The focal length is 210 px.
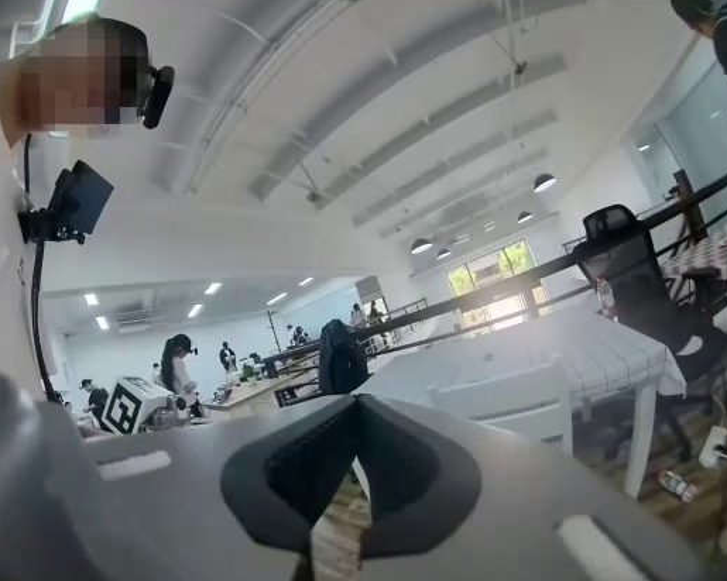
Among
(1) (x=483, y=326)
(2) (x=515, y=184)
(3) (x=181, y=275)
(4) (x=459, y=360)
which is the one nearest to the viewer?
(4) (x=459, y=360)

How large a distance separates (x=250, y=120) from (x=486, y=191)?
569.5 cm

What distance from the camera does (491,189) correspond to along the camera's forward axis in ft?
16.534

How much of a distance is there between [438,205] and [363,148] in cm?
281.5

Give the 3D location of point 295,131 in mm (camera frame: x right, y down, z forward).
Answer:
(-916, -2178, 2460)

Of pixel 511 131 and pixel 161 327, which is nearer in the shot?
pixel 511 131

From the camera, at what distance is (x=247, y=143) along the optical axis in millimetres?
2263

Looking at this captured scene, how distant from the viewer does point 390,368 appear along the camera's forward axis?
4.201ft

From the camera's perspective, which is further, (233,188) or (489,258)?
(489,258)

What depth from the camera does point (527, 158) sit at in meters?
3.886

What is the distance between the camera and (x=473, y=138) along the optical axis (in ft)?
11.398

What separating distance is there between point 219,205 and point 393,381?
3.396m

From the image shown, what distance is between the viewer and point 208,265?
8.021 feet

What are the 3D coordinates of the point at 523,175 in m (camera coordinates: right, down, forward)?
(4.101, -2.960, 4.379)

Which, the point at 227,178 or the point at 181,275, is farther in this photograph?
the point at 227,178

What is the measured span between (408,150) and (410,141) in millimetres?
245

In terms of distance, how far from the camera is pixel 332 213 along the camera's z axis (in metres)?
4.593

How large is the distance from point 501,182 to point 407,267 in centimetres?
344.8

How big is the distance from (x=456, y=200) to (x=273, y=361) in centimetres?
546.4

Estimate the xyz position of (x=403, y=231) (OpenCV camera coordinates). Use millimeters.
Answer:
(1138, -1689, 5987)

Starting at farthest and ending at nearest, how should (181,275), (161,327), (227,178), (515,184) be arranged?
(515,184) → (161,327) → (227,178) → (181,275)

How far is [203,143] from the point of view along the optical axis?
1.754 metres

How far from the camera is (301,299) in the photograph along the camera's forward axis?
5082 mm
